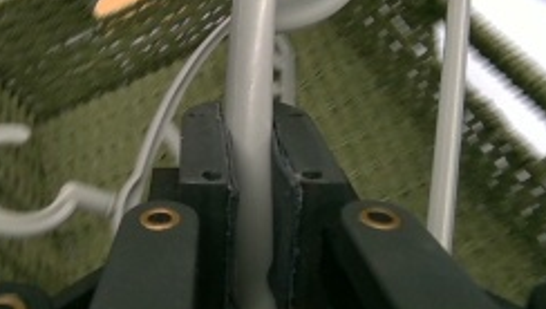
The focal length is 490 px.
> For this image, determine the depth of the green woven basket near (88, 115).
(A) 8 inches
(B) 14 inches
(B) 14 inches
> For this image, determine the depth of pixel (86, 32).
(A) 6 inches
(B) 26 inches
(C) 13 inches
(C) 13 inches
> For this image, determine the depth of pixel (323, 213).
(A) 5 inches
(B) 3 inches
(B) 3 inches
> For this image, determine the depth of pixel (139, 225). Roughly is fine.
3 inches
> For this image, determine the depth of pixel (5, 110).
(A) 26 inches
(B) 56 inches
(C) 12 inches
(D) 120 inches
(C) 12 inches
